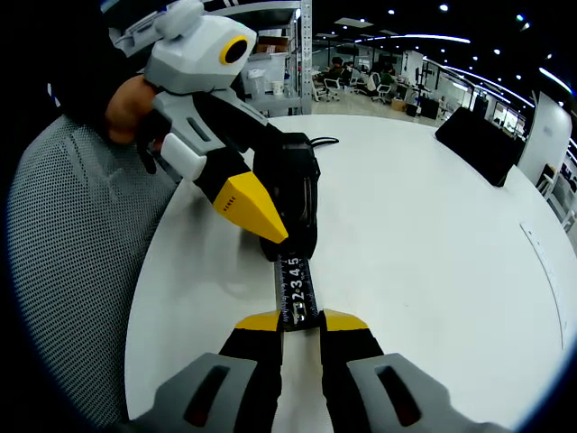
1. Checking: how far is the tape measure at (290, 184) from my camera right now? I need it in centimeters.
12.0 cm
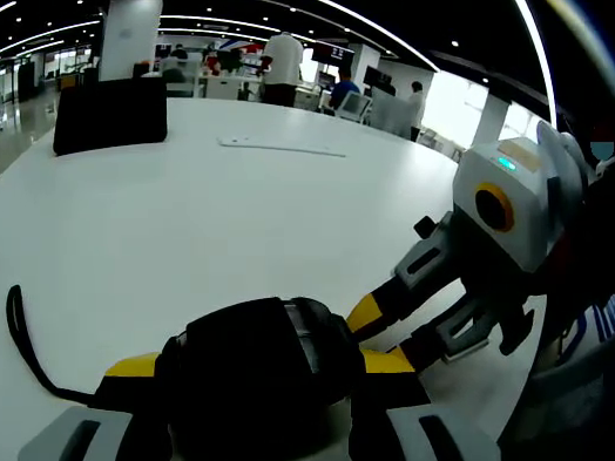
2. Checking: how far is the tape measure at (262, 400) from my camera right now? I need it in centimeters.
6.1 cm
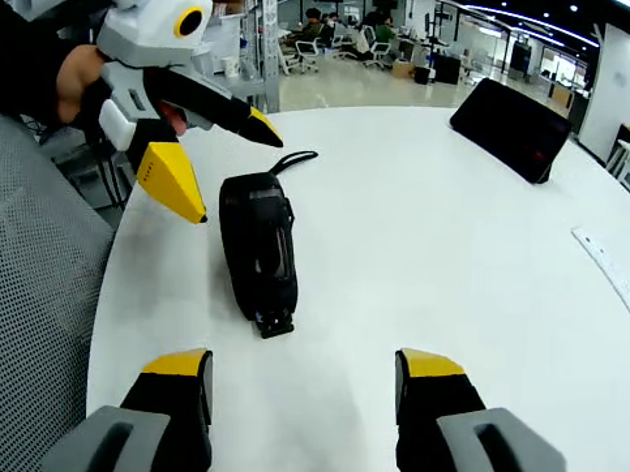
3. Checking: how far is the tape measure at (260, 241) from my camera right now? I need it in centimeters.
16.4 cm
